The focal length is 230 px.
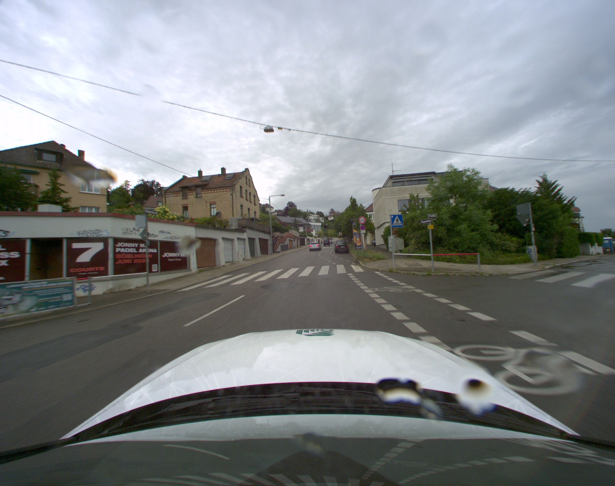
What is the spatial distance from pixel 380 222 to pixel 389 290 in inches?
948

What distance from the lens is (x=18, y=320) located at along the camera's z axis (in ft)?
20.6

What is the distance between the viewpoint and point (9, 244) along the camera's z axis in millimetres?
9043

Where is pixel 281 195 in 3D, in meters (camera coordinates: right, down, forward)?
(-4.62, -6.83, 34.57)

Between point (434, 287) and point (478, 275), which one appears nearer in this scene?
point (434, 287)

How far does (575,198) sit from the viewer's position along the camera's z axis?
1180 inches

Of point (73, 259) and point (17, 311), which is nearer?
point (17, 311)

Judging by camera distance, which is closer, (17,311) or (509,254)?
(17,311)

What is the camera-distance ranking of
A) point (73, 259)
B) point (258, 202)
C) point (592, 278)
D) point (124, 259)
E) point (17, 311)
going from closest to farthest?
point (17, 311) < point (592, 278) < point (73, 259) < point (124, 259) < point (258, 202)

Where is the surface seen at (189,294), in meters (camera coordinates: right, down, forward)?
(-4.57, 1.97, 8.64)

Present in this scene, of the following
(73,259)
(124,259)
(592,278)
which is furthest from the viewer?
(124,259)

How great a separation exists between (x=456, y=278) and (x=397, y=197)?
65.4 feet

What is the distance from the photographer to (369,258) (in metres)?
17.7

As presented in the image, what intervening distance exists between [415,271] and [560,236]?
15.9 metres

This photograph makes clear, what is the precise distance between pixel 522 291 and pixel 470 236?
31.3 feet

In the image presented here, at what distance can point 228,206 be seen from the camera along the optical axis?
34895mm

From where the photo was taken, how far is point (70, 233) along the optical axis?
970cm

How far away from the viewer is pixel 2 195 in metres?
12.5

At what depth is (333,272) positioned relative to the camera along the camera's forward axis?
1257 centimetres

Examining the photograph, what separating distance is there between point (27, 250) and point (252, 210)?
1286 inches

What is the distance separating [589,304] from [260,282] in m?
9.96

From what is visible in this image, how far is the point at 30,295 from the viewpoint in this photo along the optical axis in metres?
6.44

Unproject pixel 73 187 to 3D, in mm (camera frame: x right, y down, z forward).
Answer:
(-25356, -5697, 24521)
